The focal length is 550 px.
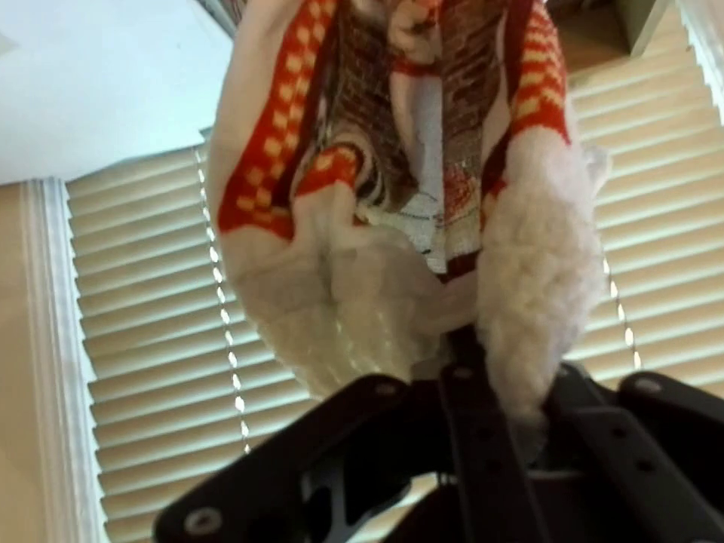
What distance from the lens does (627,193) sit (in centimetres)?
43.2

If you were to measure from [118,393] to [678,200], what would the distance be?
0.485 m

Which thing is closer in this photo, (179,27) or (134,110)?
(179,27)

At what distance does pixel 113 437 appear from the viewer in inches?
18.42

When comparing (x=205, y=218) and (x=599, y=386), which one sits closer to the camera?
(x=599, y=386)

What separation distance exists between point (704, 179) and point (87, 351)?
1.744ft

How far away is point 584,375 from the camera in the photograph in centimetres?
12.6

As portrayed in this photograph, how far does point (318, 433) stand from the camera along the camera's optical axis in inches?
4.12

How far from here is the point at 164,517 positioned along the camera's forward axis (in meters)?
0.085

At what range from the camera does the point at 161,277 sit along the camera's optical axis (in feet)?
1.611

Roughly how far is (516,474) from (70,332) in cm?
49.0

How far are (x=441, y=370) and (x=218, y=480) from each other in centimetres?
5.7

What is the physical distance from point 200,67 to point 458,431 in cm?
37.1

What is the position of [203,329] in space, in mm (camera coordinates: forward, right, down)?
(475, -134, 49)

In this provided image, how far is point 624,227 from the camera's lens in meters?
0.427

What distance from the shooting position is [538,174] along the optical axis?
0.128 m

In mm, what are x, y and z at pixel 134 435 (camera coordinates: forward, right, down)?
(465, -188, 136)

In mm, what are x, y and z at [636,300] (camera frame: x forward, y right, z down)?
(416, 211, 22)

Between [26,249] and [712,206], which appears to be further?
[26,249]

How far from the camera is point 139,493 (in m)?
0.454

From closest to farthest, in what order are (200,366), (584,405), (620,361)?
(584,405)
(620,361)
(200,366)

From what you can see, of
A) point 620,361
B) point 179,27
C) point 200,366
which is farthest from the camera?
point 200,366

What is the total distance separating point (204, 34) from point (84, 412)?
0.319 m
